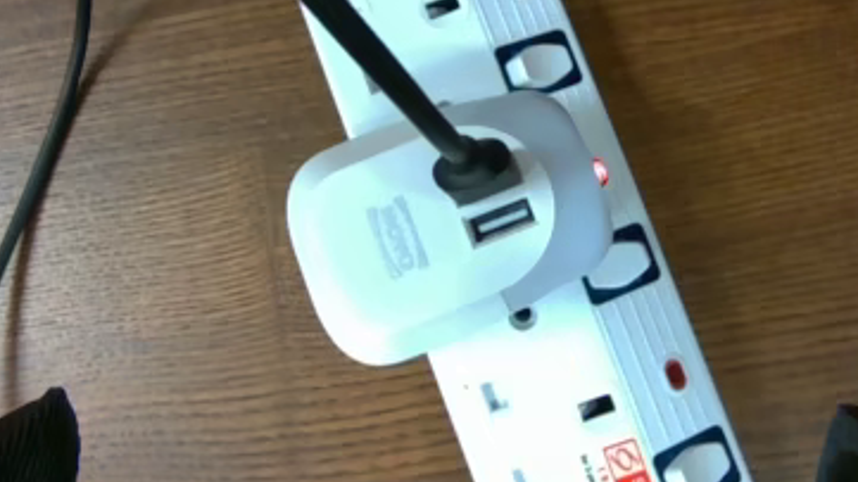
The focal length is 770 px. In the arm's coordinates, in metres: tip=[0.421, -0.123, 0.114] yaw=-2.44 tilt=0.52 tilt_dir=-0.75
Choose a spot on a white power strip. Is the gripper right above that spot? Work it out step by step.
White power strip: pixel (607, 461)
Going straight down, the gripper lands at: (476, 336)
Gap right in the picture ~ 0.032 m
Gap up in the picture ~ -0.030 m
Picture right, in the arm's axes = (cos(yaw), sin(yaw)) = (cos(-2.44), sin(-2.44)) = (-0.764, -0.645)
Picture up, in the arm's axes = (-sin(yaw), cos(yaw)) = (0.645, -0.764)
Move = gap right * picture right + gap up * picture up = 0.032 * (-0.764, -0.645) + (-0.030) * (0.645, -0.764) = (-0.044, 0.002) m
New position = tip + move = (0.421, -0.123) + (-0.044, 0.002) = (0.377, -0.121) m
Distance to move = sqrt((-0.044)**2 + 0.002**2) = 0.044 m
Lined up (within 0.02 m)? 0.044 >= 0.02, so no
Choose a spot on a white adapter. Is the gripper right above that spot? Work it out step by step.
White adapter: pixel (426, 267)
Going straight down, the gripper lands at: (476, 336)
Gap right in the picture ~ -0.009 m
Gap up in the picture ~ 0.018 m
Picture right, in the arm's axes = (cos(yaw), sin(yaw)) = (cos(-2.44), sin(-2.44)) = (-0.764, -0.645)
Picture up, in the arm's axes = (-sin(yaw), cos(yaw)) = (0.645, -0.764)
Move = gap right * picture right + gap up * picture up = -0.009 * (-0.764, -0.645) + 0.018 * (0.645, -0.764) = (0.018, -0.008) m
New position = tip + move = (0.421, -0.123) + (0.018, -0.008) = (0.439, -0.131) m
Distance to move = sqrt(0.018**2 + (-0.008)**2) = 0.01970 m
Lined up (within 0.02 m)? 0.01970 < 0.02, so yes
